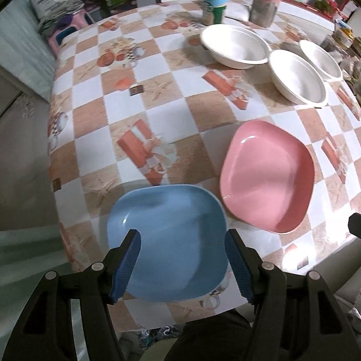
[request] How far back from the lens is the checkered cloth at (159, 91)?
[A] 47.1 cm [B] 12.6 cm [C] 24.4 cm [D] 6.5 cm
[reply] C
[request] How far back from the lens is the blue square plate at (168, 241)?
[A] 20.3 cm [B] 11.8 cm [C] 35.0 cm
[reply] A
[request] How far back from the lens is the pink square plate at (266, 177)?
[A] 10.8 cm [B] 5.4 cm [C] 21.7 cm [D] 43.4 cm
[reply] C
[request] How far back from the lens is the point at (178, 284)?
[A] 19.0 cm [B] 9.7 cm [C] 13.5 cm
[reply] A
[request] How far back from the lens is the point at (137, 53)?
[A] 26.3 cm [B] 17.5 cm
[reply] A
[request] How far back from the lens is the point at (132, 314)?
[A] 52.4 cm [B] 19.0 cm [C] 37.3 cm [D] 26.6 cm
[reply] B
